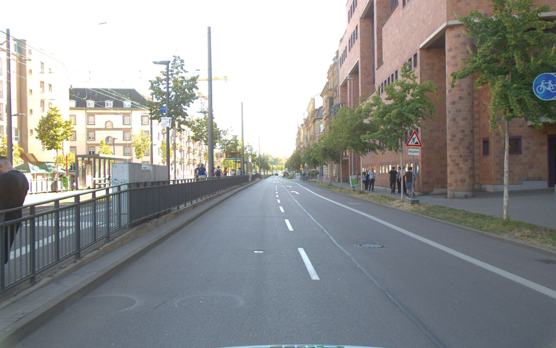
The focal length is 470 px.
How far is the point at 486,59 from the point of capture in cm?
1382

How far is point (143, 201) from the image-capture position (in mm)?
11042

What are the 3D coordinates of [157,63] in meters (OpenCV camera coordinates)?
(-4.01, -3.29, 14.96)

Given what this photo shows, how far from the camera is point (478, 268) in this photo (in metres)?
7.91

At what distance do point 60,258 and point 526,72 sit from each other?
12.2 meters

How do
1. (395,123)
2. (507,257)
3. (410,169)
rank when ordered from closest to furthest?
(507,257) < (395,123) < (410,169)

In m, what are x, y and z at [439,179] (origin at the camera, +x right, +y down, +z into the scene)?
(9.49, 0.46, 28.23)

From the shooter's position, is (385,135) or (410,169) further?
(410,169)

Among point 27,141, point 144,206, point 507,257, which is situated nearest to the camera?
point 507,257

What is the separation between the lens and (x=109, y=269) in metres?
6.89

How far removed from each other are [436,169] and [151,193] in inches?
814

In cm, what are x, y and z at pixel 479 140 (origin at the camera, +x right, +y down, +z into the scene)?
(1193, -176, 2824)

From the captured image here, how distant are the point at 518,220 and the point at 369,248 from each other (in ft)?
18.2

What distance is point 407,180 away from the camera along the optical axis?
28031 millimetres

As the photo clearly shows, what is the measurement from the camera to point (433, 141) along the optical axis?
1113 inches

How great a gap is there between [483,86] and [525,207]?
688 centimetres

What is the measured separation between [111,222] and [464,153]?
1909cm

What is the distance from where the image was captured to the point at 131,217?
33.0 feet

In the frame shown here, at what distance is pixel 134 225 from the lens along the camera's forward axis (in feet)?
34.6

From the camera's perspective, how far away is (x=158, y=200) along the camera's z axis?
12656 mm

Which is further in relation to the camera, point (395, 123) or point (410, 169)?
point (410, 169)

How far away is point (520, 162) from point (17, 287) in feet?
87.0

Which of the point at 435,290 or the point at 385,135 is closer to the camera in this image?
the point at 435,290
